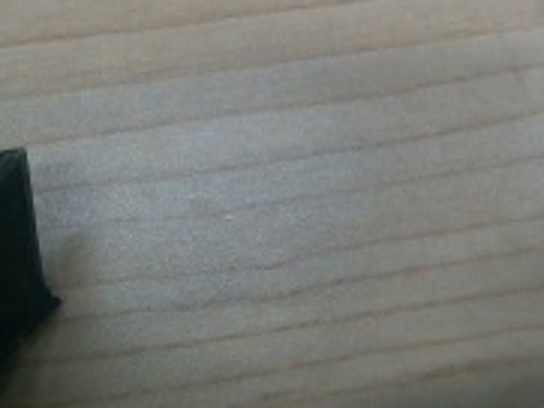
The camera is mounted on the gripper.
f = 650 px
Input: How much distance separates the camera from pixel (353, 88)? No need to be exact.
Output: 0.11 m from the camera.
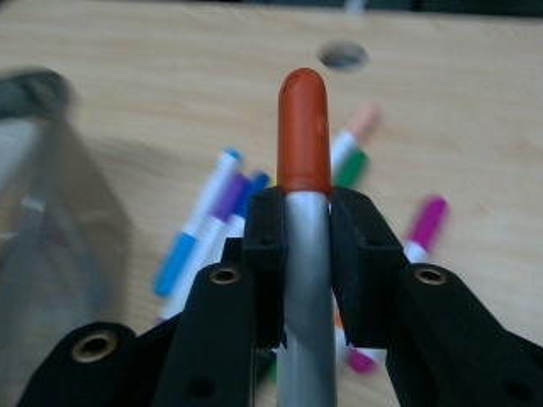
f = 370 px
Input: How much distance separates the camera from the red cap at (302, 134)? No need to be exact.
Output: 0.11 m from the camera.
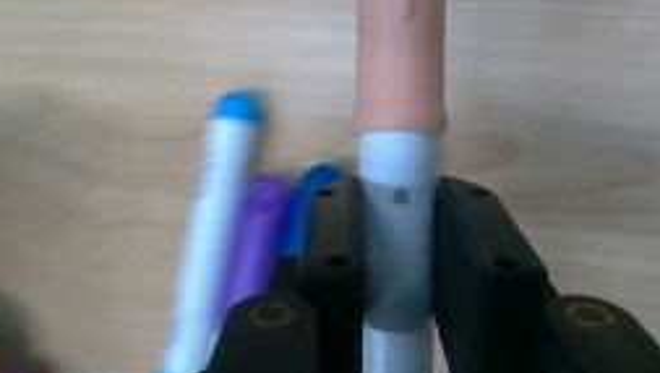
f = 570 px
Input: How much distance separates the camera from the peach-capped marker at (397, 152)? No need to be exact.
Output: 0.09 m from the camera.
